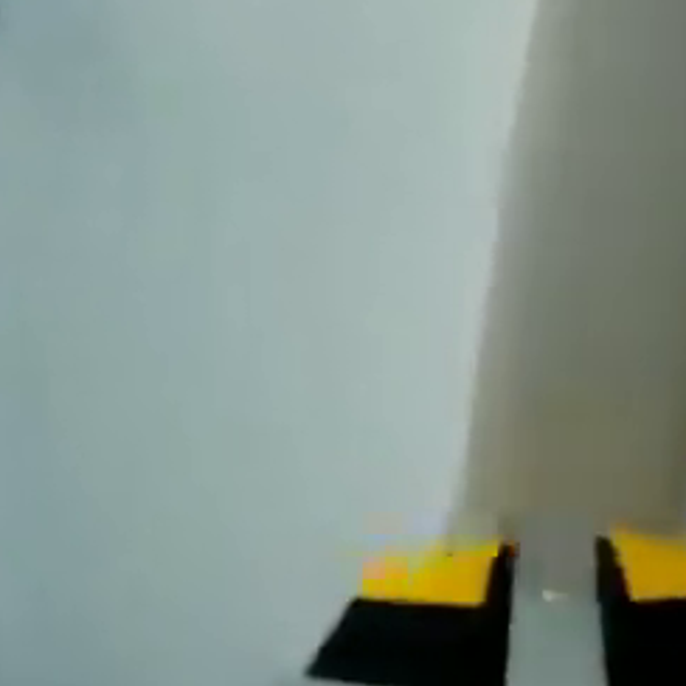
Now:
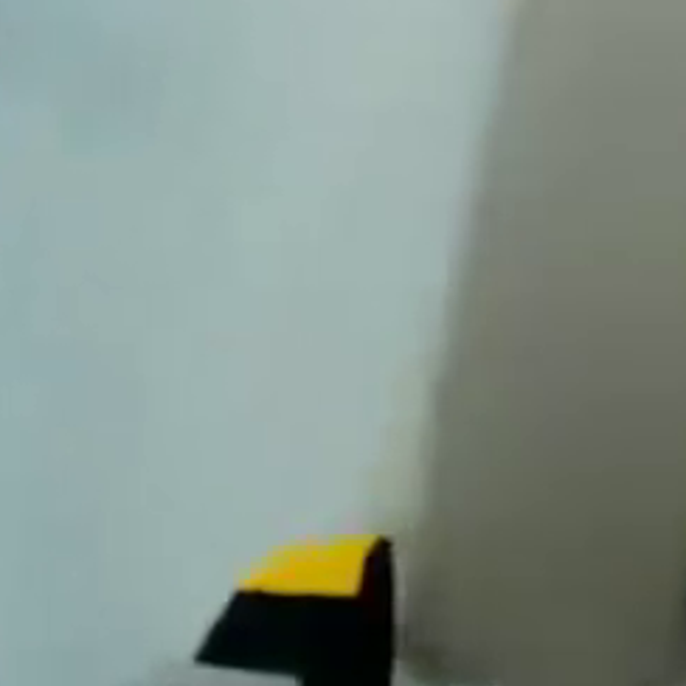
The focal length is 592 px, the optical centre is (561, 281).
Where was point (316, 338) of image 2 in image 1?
[166, 96]
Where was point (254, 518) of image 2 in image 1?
[125, 221]
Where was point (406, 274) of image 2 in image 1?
[212, 45]
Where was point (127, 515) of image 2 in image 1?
[61, 257]
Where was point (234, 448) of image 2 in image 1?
[120, 179]
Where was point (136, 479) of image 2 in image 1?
[69, 227]
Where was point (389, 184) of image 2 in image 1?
[210, 3]
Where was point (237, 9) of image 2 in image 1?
out of view
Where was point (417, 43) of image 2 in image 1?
out of view
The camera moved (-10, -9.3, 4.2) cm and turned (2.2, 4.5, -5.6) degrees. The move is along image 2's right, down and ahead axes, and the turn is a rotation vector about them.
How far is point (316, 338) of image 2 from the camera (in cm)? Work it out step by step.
In image 1: (166, 96)
Lens distortion: too large to triangulate
Estimated depth ~ 13.1 cm
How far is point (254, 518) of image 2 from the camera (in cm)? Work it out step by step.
In image 1: (125, 221)
Lens distortion: too large to triangulate
Estimated depth ~ 12.6 cm
